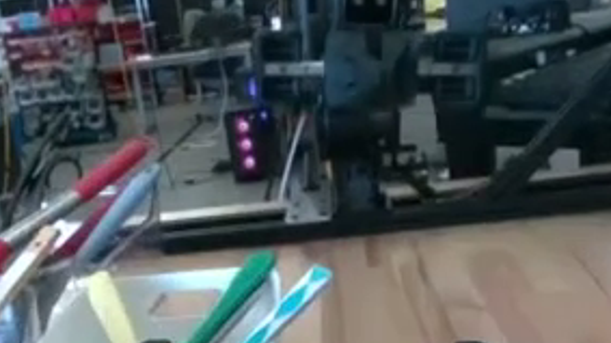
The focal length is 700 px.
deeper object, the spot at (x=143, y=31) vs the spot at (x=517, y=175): The spot at (x=143, y=31).
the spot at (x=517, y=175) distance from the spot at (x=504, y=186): 0.02 m.
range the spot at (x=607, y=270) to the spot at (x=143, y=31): 3.47 m.
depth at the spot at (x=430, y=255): 0.54 m.
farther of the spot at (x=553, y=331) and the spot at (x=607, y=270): The spot at (x=607, y=270).
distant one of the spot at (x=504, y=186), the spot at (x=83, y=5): The spot at (x=83, y=5).
